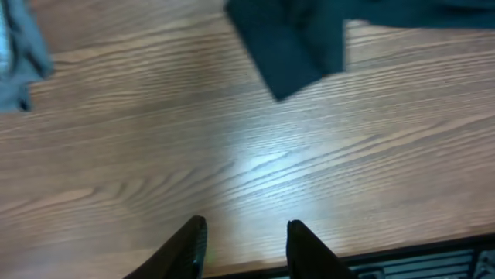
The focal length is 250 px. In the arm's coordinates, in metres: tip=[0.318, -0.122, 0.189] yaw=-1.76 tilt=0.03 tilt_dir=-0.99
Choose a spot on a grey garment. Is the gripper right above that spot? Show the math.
Grey garment: at (26, 69)
Spot straight below the gripper: (244, 94)
Gap right in the image ≈ -0.207 m
Gap up in the image ≈ 0.031 m
Image right, in the arm's axes = (cos(yaw), sin(yaw)) = (cos(-1.76), sin(-1.76)) = (-0.188, -0.982)
Image up, in the arm's axes = (-sin(yaw), cos(yaw)) = (0.982, -0.188)
Move = gap right * image right + gap up * image up = -0.207 * (-0.188, -0.982) + 0.031 * (0.982, -0.188) = (0.069, 0.197) m
Target = tip + move = (0.318, -0.122) + (0.069, 0.197) = (0.387, 0.075) m
Length of the move = sqrt(0.069^2 + 0.197^2) = 0.209 m
Lined up (within 0.02 m)? 0.209 >= 0.02, so no
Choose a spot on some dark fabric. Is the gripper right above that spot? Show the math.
Dark fabric: at (291, 31)
Spot straight below the gripper: (244, 94)
Gap right in the image ≈ 0.047 m
Gap up in the image ≈ 0.064 m
Image right, in the arm's axes = (cos(yaw), sin(yaw)) = (cos(-1.76), sin(-1.76)) = (-0.188, -0.982)
Image up, in the arm's axes = (-sin(yaw), cos(yaw)) = (0.982, -0.188)
Move = gap right * image right + gap up * image up = 0.047 * (-0.188, -0.982) + 0.064 * (0.982, -0.188) = (0.054, -0.058) m
Target = tip + move = (0.318, -0.122) + (0.054, -0.058) = (0.372, -0.180) m
Length of the move = sqrt(0.054^2 + (-0.058)^2) = 0.079 m
Lined up (within 0.02 m)? 0.079 >= 0.02, so no
